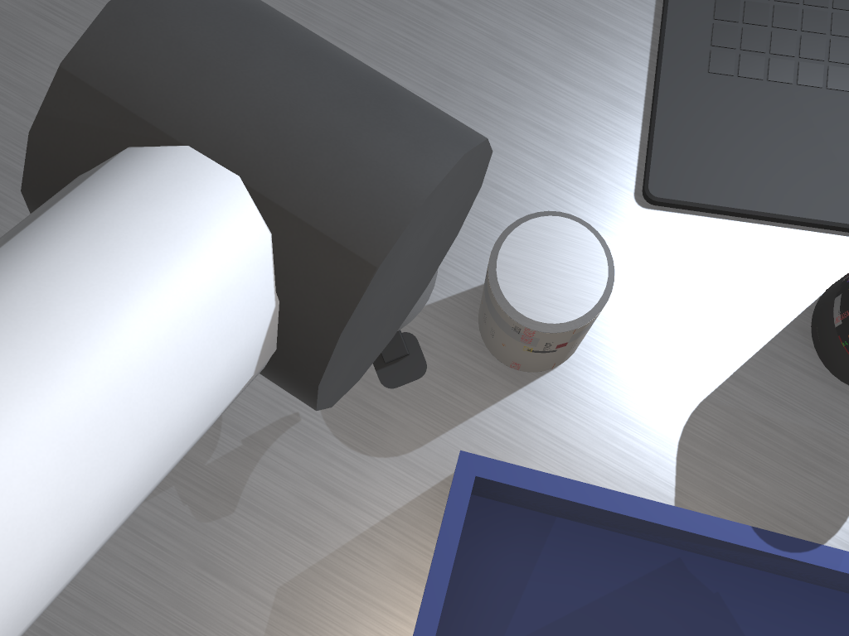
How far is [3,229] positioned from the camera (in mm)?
718

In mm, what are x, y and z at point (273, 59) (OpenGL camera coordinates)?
(-45, 77, -334)

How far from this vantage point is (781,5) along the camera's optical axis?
738 mm

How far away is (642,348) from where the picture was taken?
70.0 centimetres

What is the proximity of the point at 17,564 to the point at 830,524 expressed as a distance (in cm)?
54.0

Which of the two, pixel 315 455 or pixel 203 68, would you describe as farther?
pixel 315 455

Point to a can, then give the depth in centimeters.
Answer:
[544, 290], 58.3 centimeters

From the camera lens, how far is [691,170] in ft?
2.341

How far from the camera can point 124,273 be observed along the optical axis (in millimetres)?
290

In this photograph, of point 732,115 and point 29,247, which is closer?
point 29,247

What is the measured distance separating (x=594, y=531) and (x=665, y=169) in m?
0.230

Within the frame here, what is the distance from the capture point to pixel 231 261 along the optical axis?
1.013 feet

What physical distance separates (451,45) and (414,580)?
1.130ft

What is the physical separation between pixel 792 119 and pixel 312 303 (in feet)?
1.631

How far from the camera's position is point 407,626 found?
663 millimetres

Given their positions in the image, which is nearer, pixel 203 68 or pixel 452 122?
pixel 203 68

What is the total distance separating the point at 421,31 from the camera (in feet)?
2.456

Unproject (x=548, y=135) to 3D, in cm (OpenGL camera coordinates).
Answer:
(8.0, 11.8, -73.2)
